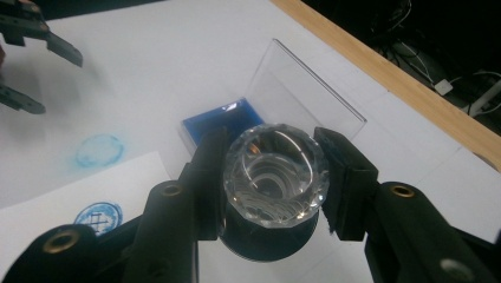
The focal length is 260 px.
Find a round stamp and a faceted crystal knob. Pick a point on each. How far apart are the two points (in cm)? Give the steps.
Round stamp: pixel (99, 215), depth ≈ 24.0 cm
Faceted crystal knob: pixel (275, 177), depth ≈ 8.7 cm
Offset across the image ≈ 16.0 cm
Depth offset = 24.0 - 8.7 = 15.3 cm
Straight-line distance = √(offset across the image² + depth offset²) = √(16.0² + 15.3²) = 22.1 cm
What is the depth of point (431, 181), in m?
0.296
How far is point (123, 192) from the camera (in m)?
0.255
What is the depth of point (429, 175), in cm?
30.1
